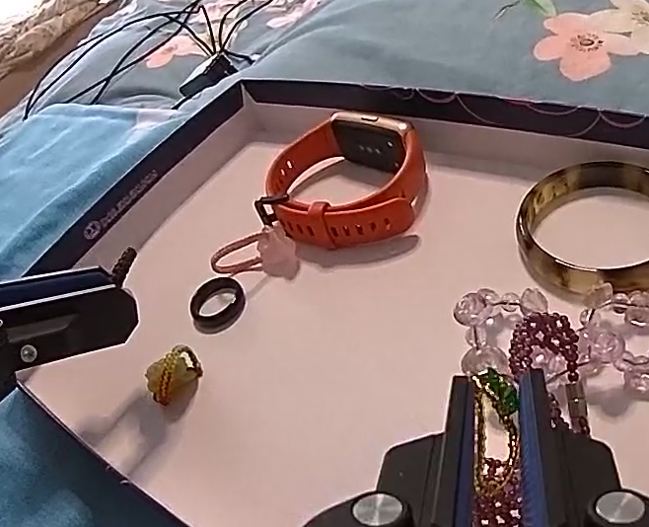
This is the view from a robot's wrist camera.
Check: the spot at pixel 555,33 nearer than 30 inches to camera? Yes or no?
Yes
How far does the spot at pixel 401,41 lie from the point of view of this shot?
Approx. 19.0 inches
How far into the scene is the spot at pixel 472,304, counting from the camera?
Approx. 7.2 inches
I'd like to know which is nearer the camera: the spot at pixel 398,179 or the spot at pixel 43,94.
The spot at pixel 398,179
